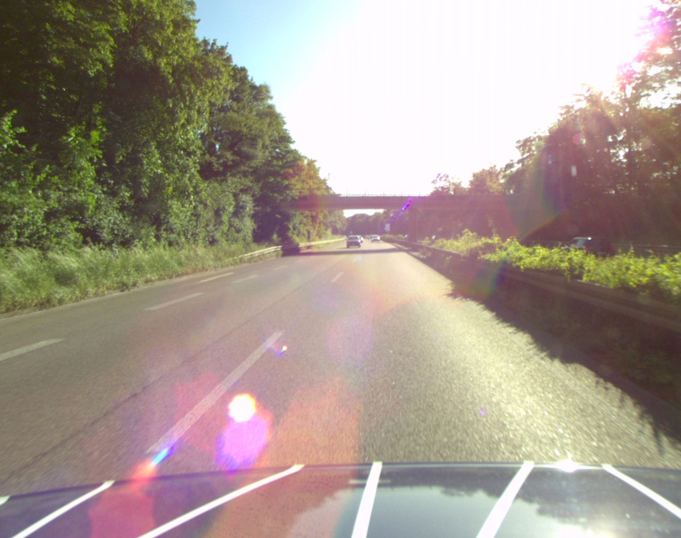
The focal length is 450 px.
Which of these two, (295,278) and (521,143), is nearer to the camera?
(295,278)

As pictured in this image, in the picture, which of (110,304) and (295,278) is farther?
(295,278)

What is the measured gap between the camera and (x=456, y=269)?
1672 centimetres

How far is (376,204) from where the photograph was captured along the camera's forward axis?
176ft

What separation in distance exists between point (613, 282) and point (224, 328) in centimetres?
664

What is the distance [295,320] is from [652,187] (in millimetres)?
36304

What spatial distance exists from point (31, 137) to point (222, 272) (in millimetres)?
9381

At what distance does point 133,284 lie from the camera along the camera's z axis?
15875mm

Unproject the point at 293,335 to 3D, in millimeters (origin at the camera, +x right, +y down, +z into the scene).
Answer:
(-751, 1111, 7879)

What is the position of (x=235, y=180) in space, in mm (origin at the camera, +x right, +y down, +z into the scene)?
(-8776, -7678, 39187)

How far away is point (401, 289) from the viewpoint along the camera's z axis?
1330 cm

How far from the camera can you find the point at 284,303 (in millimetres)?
11595

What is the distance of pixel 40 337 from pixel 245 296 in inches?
211

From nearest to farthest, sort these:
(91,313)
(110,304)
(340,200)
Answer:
(91,313), (110,304), (340,200)

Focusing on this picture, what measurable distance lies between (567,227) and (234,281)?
40.8 m

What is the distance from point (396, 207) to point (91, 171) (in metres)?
40.3

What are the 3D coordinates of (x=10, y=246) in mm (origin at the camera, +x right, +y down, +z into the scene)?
(-9776, -725, 14339)

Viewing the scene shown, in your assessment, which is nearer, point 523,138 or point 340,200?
point 340,200

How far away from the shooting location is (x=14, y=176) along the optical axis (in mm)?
14989

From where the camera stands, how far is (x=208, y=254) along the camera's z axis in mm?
25062

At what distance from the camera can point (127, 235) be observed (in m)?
20.6

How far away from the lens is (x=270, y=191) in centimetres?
4973

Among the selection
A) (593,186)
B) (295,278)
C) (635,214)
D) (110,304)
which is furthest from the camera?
(593,186)
